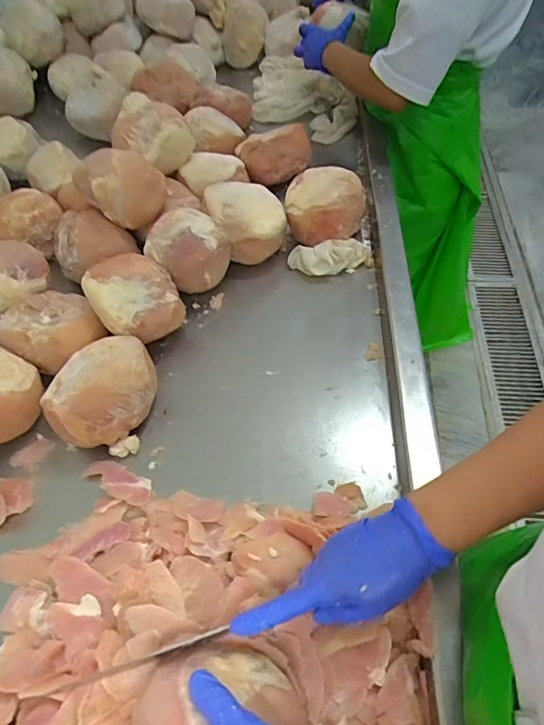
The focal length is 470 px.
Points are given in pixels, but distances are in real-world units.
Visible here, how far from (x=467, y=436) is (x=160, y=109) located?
1254mm

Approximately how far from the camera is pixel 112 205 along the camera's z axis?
73.8 centimetres

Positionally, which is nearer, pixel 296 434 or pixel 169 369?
pixel 296 434

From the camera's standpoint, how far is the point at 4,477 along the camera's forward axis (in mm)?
612

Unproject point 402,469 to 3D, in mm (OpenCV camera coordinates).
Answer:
(153, 126, 557)

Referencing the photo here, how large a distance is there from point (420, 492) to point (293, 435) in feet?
0.77

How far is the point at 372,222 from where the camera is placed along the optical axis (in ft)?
2.70

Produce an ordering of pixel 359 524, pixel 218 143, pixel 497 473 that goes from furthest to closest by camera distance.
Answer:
pixel 218 143 > pixel 359 524 > pixel 497 473

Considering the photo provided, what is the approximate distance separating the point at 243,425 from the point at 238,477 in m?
0.07

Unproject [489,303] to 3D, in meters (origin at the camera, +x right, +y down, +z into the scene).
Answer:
(0.815, -0.220, 1.775)

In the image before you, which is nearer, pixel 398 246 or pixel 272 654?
pixel 272 654

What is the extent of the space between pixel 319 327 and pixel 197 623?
1.385ft

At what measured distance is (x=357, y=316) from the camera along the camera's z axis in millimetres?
712

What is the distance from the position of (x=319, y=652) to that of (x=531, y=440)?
0.865 feet

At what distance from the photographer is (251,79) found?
1324 mm

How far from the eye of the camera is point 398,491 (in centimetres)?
53.8

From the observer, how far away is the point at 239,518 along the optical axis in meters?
0.53

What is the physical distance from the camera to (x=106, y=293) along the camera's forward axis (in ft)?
2.10

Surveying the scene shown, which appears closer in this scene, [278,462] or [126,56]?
[278,462]

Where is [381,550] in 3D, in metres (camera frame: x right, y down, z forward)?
(0.090, 0.154, 0.389)

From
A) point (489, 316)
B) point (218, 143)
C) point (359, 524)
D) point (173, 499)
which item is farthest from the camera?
point (489, 316)

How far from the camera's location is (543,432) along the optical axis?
14.46 inches

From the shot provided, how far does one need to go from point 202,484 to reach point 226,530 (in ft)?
0.28
